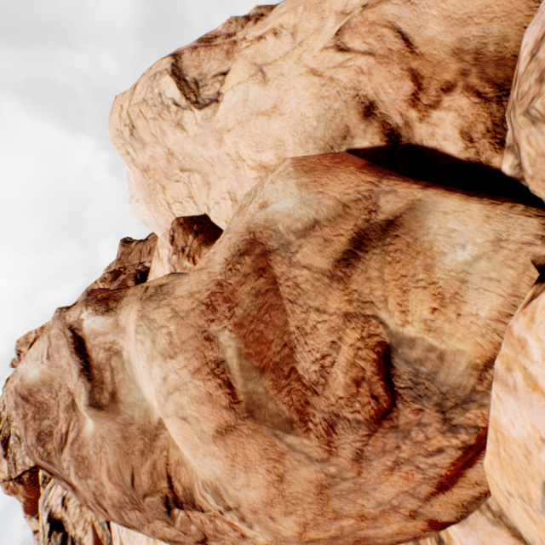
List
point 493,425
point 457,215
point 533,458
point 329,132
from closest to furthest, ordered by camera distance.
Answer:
point 533,458 → point 493,425 → point 457,215 → point 329,132

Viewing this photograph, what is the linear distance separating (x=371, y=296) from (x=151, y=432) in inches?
258

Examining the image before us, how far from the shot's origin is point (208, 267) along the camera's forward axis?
19.3 feet

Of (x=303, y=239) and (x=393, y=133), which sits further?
(x=393, y=133)

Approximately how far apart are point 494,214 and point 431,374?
103 inches

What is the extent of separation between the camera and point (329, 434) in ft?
14.0

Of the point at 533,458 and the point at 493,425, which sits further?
the point at 493,425

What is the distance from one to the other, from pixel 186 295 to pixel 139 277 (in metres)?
8.38

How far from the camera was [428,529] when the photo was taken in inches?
194

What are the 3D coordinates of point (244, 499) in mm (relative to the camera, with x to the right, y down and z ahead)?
(-528, 4327, 5195)

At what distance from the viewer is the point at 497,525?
4.21 m

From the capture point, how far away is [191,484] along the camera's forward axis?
6.34m

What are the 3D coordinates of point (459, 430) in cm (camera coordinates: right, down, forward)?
(274, 232, 400)

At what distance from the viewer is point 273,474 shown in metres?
4.73

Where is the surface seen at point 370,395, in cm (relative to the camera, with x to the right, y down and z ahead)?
(153, 192, 425)

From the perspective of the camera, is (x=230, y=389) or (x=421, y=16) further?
(x=421, y=16)

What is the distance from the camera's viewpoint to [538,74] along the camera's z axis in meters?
3.63

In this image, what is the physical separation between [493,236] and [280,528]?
6497mm

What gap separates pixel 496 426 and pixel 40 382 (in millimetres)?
12728

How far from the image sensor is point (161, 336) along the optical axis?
5.35 m

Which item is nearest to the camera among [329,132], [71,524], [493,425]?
[493,425]

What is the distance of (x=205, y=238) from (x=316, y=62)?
6.04 metres

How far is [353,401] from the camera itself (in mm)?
4277
